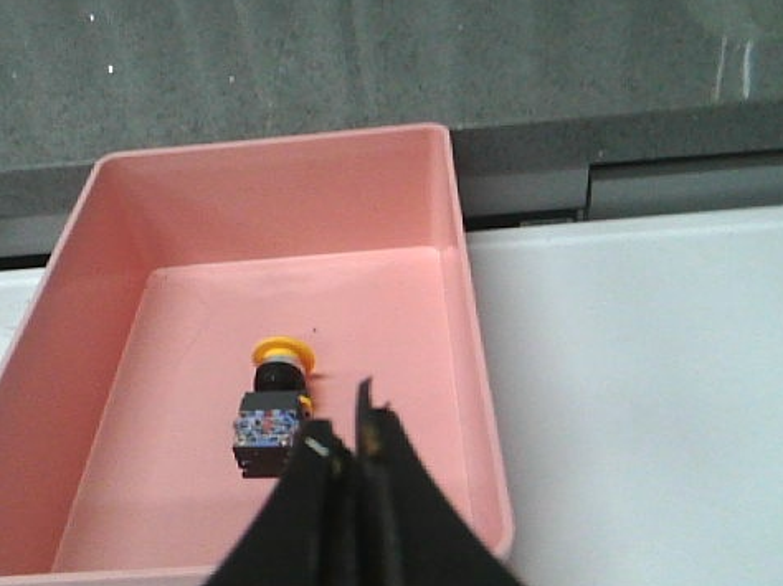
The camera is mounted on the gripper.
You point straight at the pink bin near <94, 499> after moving 14.1 centimeters to the left and 21.8 centimeters down.
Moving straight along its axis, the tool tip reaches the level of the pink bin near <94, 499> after 28.3 centimeters.
